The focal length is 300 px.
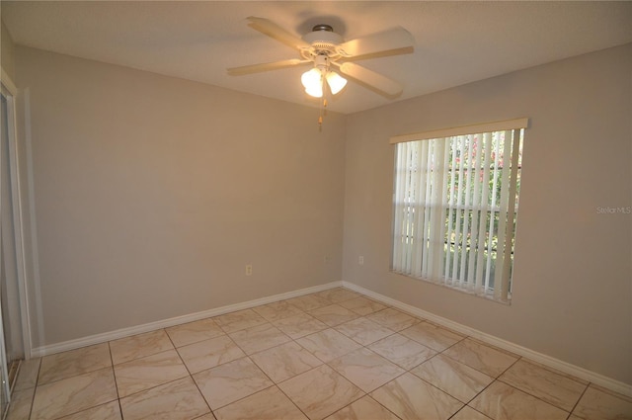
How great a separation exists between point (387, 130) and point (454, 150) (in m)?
0.87

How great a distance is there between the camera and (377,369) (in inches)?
90.4

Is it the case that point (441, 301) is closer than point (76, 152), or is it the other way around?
point (76, 152)

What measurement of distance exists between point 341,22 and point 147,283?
2.66m

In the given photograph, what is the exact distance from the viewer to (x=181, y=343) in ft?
8.53

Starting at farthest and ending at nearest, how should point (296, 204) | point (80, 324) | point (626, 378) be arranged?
point (296, 204) > point (80, 324) > point (626, 378)

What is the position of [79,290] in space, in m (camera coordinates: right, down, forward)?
(-1.95, 0.66, 2.47)

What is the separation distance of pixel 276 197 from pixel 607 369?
313 cm

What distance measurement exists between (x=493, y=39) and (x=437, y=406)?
2.40m

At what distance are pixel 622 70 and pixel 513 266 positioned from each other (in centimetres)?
156

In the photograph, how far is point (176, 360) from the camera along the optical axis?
7.71 feet

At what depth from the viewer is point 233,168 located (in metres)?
3.15

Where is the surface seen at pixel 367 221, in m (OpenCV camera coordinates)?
(0.66, 0.15, 3.83)

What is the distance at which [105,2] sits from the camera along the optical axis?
1656 mm

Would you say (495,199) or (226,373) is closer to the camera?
(226,373)

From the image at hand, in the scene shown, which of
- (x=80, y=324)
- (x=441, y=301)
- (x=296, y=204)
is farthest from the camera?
(x=296, y=204)

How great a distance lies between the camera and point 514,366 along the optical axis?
2354 millimetres

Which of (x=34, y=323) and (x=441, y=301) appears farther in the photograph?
(x=441, y=301)

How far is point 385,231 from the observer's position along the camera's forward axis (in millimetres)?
3615

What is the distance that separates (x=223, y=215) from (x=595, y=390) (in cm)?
332

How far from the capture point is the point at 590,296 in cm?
216

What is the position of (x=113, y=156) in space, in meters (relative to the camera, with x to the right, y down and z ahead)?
(-1.72, -0.45, 2.53)

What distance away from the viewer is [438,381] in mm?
2154
